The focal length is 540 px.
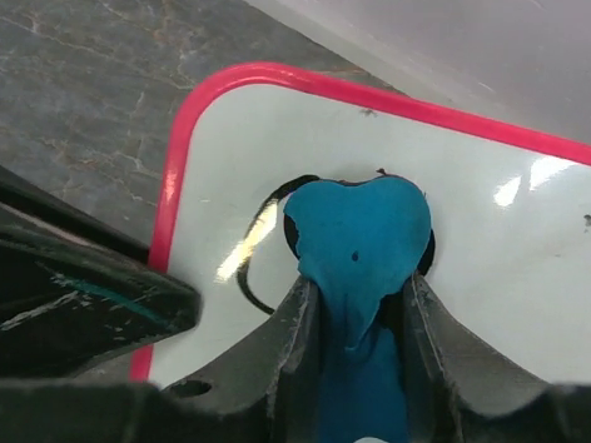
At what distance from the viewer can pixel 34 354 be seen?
13.9cm

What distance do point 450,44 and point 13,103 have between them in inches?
12.39

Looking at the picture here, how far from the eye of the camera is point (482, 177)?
0.494ft

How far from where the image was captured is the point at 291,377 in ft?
0.27

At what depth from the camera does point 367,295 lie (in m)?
0.13

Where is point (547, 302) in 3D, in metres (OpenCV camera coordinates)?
(0.077, 0.025, 0.156)

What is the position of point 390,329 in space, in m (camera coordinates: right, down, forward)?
(0.024, 0.027, 0.131)

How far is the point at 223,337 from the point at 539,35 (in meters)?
0.31

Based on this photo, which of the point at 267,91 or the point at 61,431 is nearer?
the point at 61,431

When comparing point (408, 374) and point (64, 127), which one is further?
point (64, 127)

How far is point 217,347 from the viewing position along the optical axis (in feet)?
0.55

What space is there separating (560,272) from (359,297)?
0.221 ft

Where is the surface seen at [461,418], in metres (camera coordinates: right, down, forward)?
(0.019, 0.022, 0.058)

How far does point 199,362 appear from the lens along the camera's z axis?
0.557 feet

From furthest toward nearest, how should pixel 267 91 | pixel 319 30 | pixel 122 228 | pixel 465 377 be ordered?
1. pixel 319 30
2. pixel 122 228
3. pixel 267 91
4. pixel 465 377

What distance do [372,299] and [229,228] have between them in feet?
0.16

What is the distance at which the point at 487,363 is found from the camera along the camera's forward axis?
0.08m

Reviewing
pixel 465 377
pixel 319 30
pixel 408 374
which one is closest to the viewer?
pixel 465 377

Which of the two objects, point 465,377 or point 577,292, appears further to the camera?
point 577,292

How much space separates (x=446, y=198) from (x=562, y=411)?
0.12 metres

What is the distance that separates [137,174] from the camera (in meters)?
0.38

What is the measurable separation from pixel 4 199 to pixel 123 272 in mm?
31

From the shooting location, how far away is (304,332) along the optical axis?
0.10 metres
